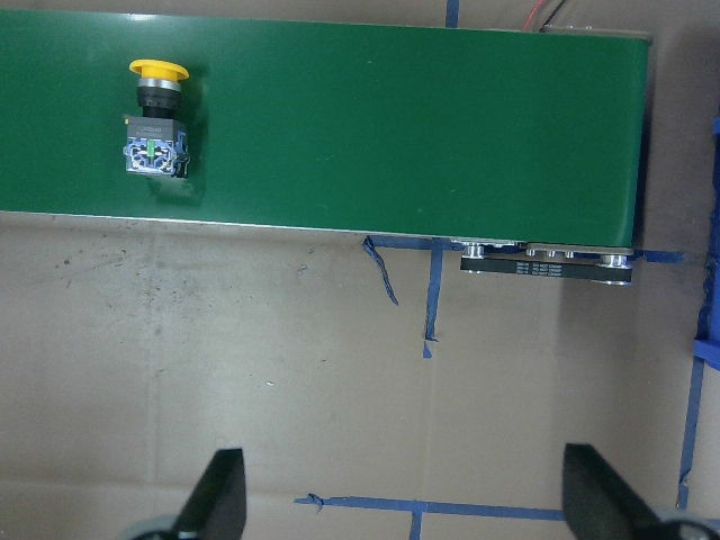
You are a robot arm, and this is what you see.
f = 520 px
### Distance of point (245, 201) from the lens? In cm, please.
around 38.8 centimeters

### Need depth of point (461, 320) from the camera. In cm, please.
around 46.4 centimeters

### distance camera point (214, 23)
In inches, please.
around 15.0 inches

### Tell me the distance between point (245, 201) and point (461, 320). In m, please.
around 0.214 meters

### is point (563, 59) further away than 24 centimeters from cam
yes

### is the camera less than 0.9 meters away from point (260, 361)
yes

